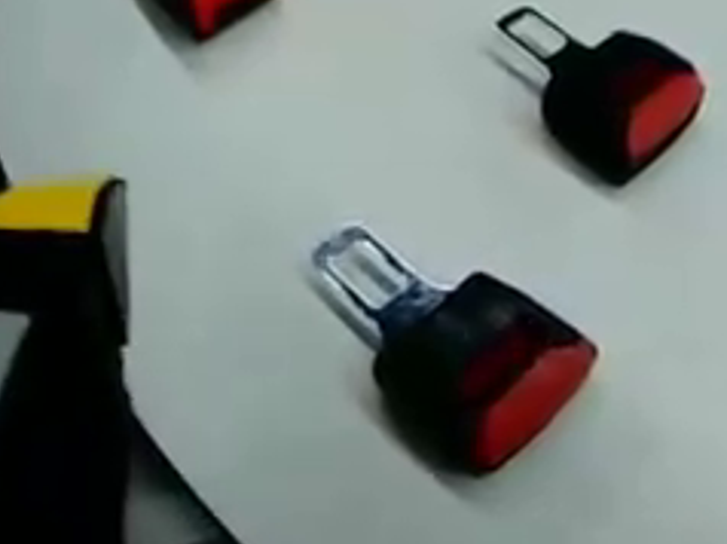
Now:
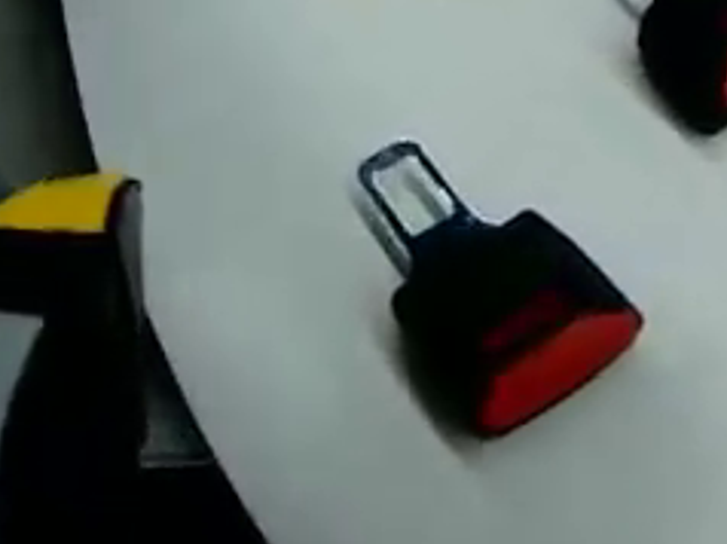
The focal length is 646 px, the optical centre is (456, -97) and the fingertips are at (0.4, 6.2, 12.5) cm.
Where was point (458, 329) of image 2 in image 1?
[437, 382]
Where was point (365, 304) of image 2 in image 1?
[344, 376]
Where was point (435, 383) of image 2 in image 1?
[423, 433]
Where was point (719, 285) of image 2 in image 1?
[654, 315]
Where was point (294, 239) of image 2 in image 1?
[265, 329]
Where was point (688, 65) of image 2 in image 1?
[591, 128]
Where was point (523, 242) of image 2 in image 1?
[480, 299]
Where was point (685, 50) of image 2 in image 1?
[586, 115]
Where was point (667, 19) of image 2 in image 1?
[566, 90]
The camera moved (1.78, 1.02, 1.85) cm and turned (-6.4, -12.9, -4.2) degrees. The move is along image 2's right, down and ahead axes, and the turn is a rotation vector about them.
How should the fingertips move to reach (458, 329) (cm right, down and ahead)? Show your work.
In image 1: (437, 382)
Lens distortion: too large to triangulate
Depth by eye ≈ 12.4 cm
Right of the camera ≈ 0.0 cm
Down from the camera ≈ 9.7 cm
Offset = (right, down, depth) - fingertips = (0.0, 9.7, 12.4) - (0.4, 6.2, 12.5) = (-0.4, 3.5, -0.1) cm
Would closing now pinch that exact spot? no
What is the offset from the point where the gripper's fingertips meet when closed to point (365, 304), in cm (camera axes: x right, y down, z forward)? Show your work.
In image 1: (344, 376)
Lens distortion: too large to triangulate
Depth by eye ≈ 15.3 cm
Right of the camera ≈ -2.5 cm
Down from the camera ≈ 11.1 cm
Offset = (right, down, depth) - fingertips = (-2.5, 11.1, 15.3) - (0.4, 6.2, 12.5) = (-2.9, 4.9, 2.8) cm
Would closing now pinch that exact spot? no
